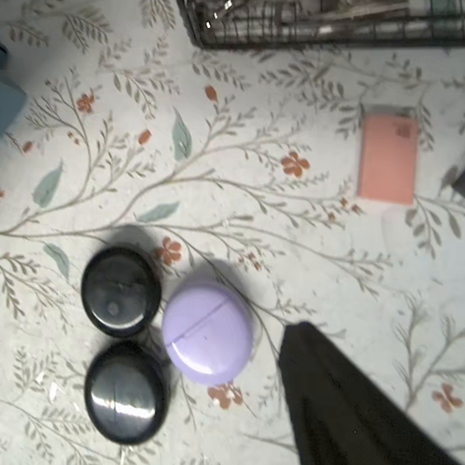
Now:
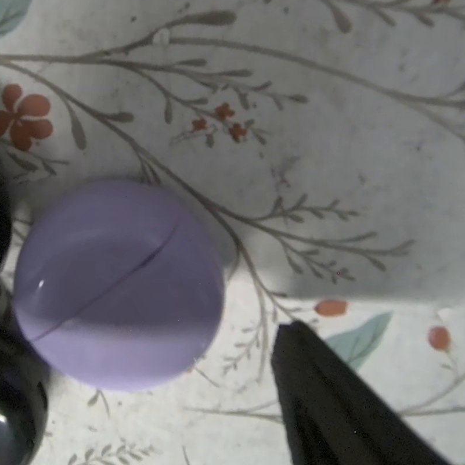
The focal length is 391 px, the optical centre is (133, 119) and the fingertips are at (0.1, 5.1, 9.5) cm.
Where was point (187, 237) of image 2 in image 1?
[234, 301]
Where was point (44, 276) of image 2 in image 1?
[174, 317]
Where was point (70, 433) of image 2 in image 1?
[173, 446]
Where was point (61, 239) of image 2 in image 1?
[181, 302]
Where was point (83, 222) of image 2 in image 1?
[194, 290]
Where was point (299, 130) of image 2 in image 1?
[283, 267]
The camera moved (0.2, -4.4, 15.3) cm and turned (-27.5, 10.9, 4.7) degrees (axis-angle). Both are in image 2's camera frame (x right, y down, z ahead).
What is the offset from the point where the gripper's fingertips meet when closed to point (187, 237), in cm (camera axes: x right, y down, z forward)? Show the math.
Match in image 1: (234, 301)
Lens distortion: small, but non-square pixels can throw off triangulation
Estimated depth ≈ 8.2 cm
Right of the camera ≈ 1.1 cm
Down from the camera ≈ 2.3 cm
From the fingertips = (right, down, depth) − fingertips = (1.1, 2.3, 8.2) − (0.1, 5.1, 9.5) = (1.0, -2.8, -1.3) cm
Between the fingers? no
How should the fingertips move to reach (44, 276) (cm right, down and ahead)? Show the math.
Match in image 1: (174, 317)
Lens distortion: small, but non-square pixels can throw off triangulation
Estimated depth ≈ 8.4 cm
Right of the camera ≈ -1.9 cm
Down from the camera ≈ 3.1 cm
From the fingertips = (right, down, depth) − fingertips = (-1.9, 3.1, 8.4) − (0.1, 5.1, 9.5) = (-2.0, -2.0, -1.1) cm
Between the fingers? no
